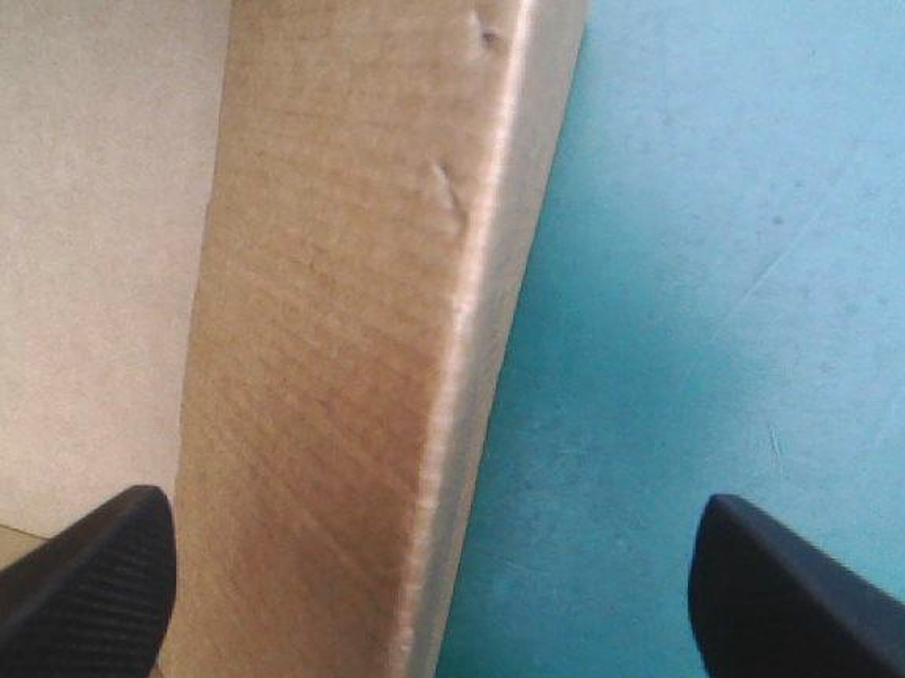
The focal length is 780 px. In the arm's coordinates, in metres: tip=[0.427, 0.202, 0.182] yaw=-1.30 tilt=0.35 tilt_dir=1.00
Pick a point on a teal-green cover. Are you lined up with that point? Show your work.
Teal-green cover: pixel (723, 329)
Spot straight below the gripper: (435, 545)
Gap right in the image ≈ 0.053 m
Gap up in the image ≈ 0.028 m
Image right, in the arm's axes = (cos(yaw), sin(yaw)) = (cos(-1.30), sin(-1.30)) = (0.267, -0.964)
Image up, in the arm's axes = (-sin(yaw), cos(yaw)) = (0.964, 0.267)
Move = gap right × image right + gap up × image up = 0.053 × (0.267, -0.964) + 0.028 × (0.964, 0.267) = (0.041, -0.044) m
Target = tip + move = (0.427, 0.202) + (0.041, -0.044) = (0.468, 0.158) m
Length of the move = √(0.041² + (-0.044)²) = 0.060 m
Lined up (within 0.02 m)? 0.060 ≥ 0.02, so no
